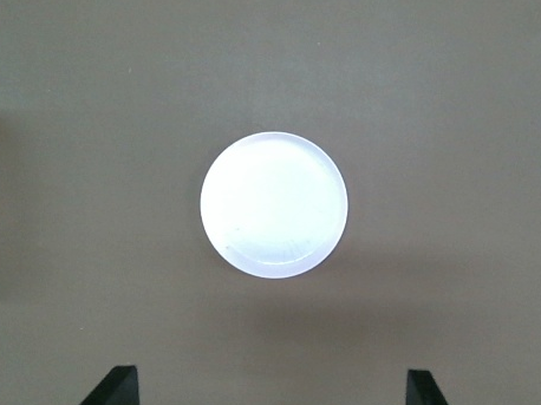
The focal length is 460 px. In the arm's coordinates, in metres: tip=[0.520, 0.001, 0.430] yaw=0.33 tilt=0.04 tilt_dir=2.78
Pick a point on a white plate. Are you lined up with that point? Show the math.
White plate: at (274, 204)
Spot straight below the gripper: (305, 230)
Offset right in the picture ~ -0.038 m
Offset up in the picture ~ 0.033 m
Picture right, in the arm's axes = (cos(yaw), sin(yaw)) = (cos(0.33), sin(0.33)) = (0.946, 0.324)
Picture up, in the arm's axes = (-sin(yaw), cos(yaw)) = (-0.324, 0.946)
Move = offset right * picture right + offset up * picture up = -0.038 * (0.946, 0.324) + 0.033 * (-0.324, 0.946) = (-0.047, 0.019) m
Goal = tip + move = (0.520, 0.001) + (-0.047, 0.019) = (0.473, 0.020) m
Distance to move = sqrt((-0.047)**2 + 0.019**2) = 0.051 m
Lined up (within 0.02 m)? 0.051 >= 0.02, so no
